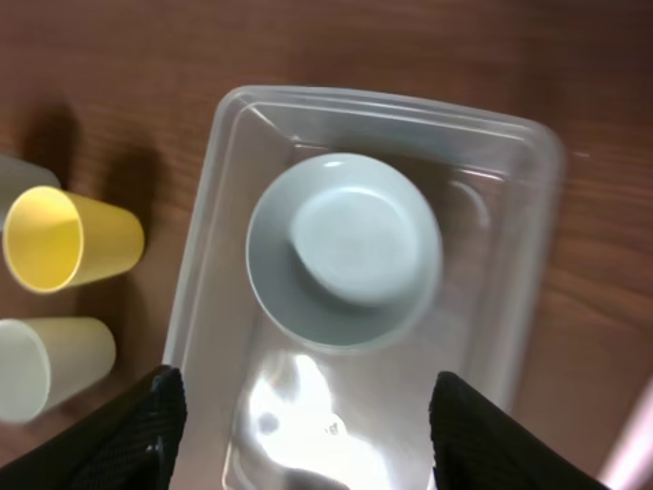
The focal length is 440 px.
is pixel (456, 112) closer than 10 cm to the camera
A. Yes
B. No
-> B
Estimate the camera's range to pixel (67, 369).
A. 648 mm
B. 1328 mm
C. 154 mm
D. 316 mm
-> D
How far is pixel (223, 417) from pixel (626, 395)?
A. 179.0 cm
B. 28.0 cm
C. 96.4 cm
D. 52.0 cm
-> B
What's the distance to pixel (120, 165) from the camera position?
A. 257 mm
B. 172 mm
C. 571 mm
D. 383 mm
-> D
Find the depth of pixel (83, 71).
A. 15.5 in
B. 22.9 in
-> A
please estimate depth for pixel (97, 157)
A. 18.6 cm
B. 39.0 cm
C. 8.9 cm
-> B
